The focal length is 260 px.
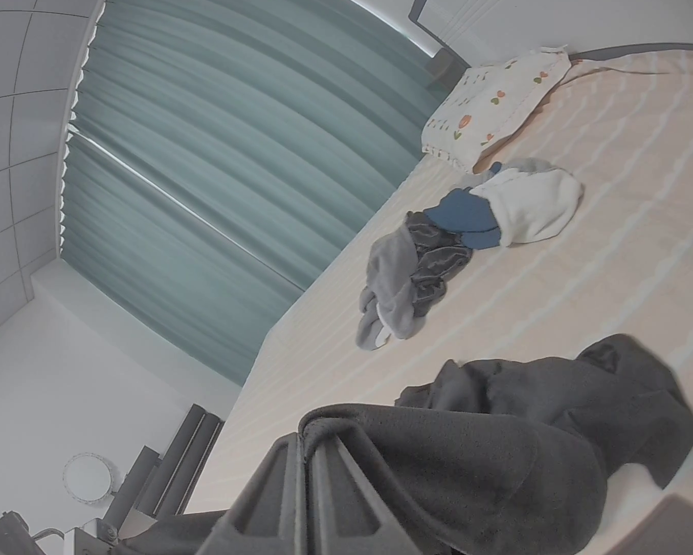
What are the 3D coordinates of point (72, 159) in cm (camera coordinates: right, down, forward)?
(-234.5, -112.8, 146.3)

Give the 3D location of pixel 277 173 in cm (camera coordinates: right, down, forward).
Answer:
(-41.4, -66.1, 157.6)

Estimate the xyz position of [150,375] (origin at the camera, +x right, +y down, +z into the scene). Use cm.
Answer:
(-199.9, 100.3, 213.6)

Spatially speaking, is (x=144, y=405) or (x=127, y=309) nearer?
(x=144, y=405)

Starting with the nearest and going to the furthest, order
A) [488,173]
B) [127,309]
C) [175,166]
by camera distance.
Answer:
[488,173] < [175,166] < [127,309]

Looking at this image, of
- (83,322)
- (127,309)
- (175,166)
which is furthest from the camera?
(127,309)

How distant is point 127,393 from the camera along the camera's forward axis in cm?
198.5

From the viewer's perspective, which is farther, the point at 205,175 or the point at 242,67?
the point at 205,175

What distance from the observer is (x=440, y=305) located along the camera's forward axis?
478 mm

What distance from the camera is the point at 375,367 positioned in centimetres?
51.6

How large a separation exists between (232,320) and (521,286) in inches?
90.19

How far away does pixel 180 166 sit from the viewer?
61.06 inches

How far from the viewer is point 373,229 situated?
47.54 inches

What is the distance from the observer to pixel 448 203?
1.633 ft

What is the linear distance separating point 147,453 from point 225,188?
2362mm

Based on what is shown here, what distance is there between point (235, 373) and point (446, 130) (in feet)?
9.40

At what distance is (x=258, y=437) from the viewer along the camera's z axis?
0.73 meters

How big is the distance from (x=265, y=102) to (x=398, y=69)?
0.78m

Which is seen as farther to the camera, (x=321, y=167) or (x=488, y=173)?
(x=321, y=167)

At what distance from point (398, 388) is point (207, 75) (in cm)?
189.5

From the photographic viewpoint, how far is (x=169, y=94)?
51.10 inches

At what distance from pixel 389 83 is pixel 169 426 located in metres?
3.43

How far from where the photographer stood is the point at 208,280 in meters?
2.02
